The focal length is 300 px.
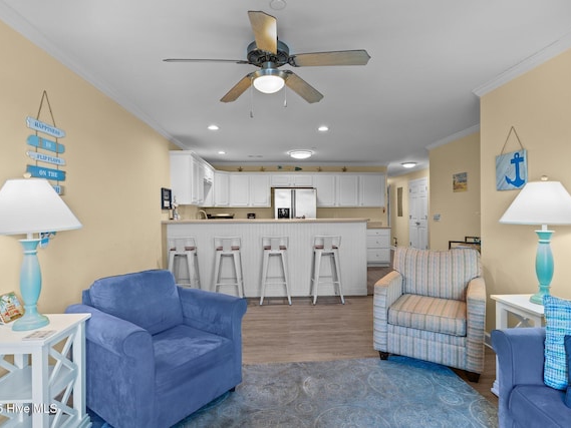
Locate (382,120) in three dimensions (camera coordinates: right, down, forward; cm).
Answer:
(129, -123, 392)

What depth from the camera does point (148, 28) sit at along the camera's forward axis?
192cm

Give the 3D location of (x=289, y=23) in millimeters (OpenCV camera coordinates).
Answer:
(26, -1211, 1886)

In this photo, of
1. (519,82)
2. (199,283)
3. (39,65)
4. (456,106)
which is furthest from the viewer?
(199,283)

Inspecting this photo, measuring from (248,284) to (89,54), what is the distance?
132 inches

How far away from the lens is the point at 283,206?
6.93 metres

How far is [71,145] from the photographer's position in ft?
7.78

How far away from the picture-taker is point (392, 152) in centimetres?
597

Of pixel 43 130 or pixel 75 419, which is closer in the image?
pixel 75 419

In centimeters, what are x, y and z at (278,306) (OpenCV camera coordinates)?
(-10, 129, 414)

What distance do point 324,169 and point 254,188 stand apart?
178 cm

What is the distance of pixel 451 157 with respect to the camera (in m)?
4.76

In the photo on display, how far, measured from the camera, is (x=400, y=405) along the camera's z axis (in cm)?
195

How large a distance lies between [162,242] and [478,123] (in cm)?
472

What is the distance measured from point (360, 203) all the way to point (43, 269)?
6189mm

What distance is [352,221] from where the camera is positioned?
14.7ft

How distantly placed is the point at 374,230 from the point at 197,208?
4.19 metres

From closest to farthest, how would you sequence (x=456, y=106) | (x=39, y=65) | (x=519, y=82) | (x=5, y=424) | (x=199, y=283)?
1. (x=5, y=424)
2. (x=39, y=65)
3. (x=519, y=82)
4. (x=456, y=106)
5. (x=199, y=283)

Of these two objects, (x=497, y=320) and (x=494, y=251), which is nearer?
(x=497, y=320)

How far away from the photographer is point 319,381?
7.35ft

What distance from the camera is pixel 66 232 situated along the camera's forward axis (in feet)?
7.46

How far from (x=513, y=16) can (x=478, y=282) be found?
1923mm

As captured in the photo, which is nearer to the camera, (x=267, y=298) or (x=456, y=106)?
(x=456, y=106)
